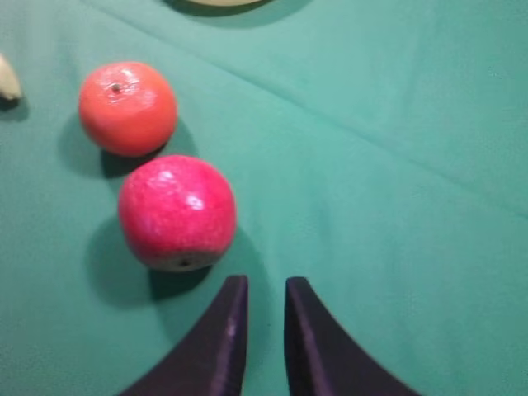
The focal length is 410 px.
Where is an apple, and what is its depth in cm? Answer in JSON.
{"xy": [176, 212], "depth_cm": 24.5}
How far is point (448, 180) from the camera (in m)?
0.32
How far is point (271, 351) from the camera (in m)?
0.28
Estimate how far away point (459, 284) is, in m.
0.29
